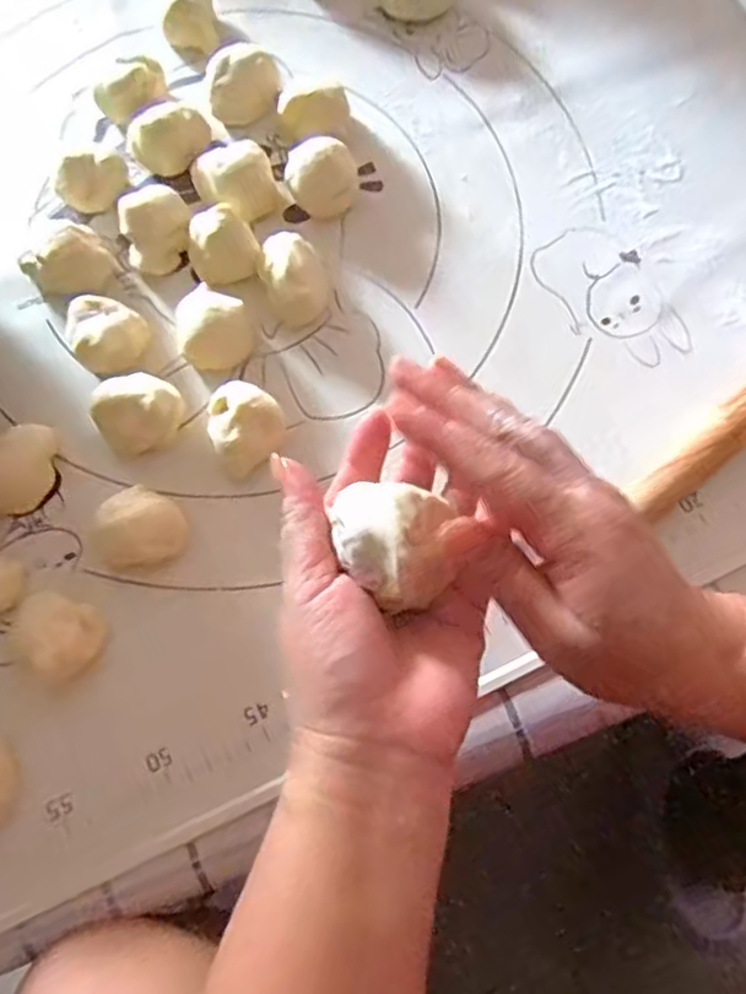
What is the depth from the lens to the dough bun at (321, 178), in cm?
42.4
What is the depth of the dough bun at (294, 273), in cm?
40.6
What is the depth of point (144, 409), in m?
0.36
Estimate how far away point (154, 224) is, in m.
0.40
